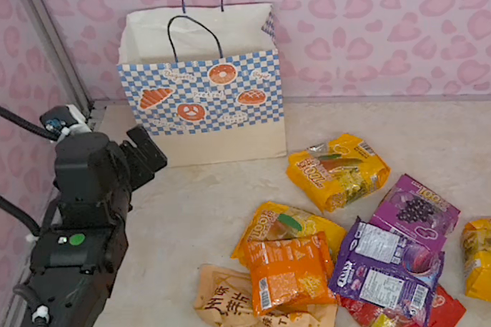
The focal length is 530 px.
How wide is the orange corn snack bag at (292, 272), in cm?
14.3
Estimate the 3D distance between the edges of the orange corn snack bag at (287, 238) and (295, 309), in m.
0.113
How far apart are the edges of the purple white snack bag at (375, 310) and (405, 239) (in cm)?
12.9
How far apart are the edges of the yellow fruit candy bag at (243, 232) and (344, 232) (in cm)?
18.3
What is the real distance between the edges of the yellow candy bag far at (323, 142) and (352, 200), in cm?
14.4
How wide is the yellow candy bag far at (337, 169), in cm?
17.1
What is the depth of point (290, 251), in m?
0.881
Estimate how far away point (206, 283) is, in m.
0.930
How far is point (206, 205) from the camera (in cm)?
106.0
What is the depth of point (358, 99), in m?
1.247
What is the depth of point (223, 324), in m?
0.856
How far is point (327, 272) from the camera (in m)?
0.886
